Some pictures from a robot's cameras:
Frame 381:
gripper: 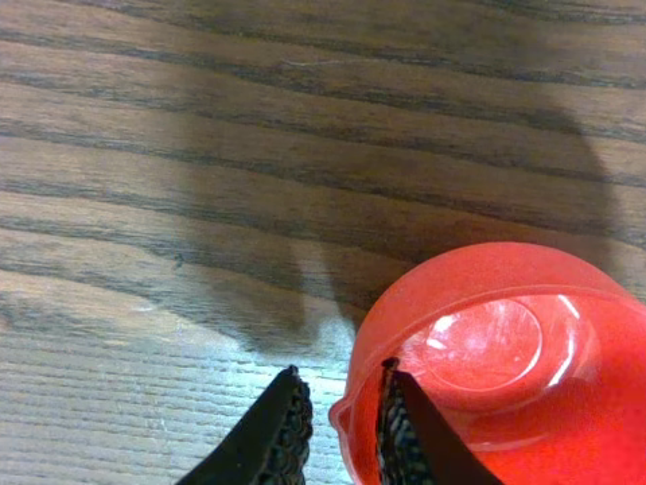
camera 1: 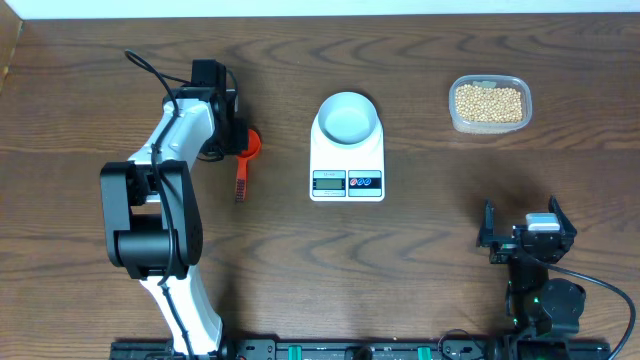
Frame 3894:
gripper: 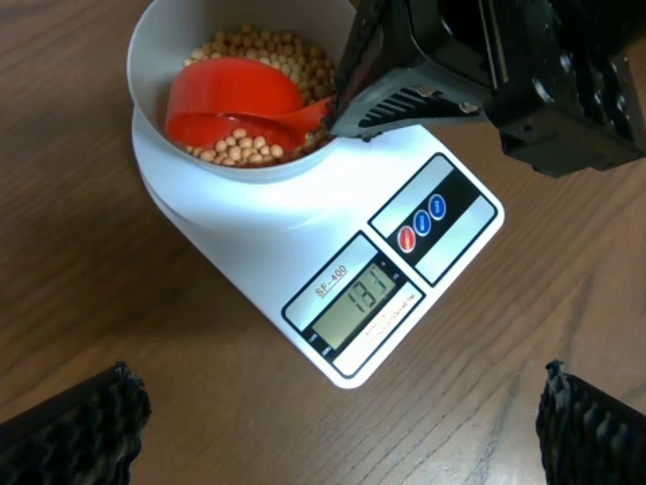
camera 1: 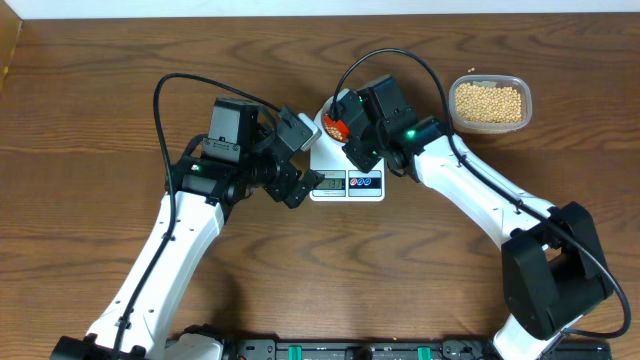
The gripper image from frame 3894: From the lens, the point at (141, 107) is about 208 millimetres away.
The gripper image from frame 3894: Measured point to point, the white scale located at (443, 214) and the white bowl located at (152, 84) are 178 millimetres apart.
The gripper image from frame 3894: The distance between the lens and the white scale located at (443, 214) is 268 millimetres.
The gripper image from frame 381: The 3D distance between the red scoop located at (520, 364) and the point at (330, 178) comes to 61 millimetres.
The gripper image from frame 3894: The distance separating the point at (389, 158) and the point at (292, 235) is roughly 78 millimetres.
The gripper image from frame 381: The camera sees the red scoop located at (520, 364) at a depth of 99 millimetres.
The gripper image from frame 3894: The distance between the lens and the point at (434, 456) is 248 millimetres.
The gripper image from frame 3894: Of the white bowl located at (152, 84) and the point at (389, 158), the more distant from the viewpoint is the point at (389, 158).
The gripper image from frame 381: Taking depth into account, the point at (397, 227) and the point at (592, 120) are 48 millimetres apart.
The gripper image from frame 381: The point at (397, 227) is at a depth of 100 millimetres.
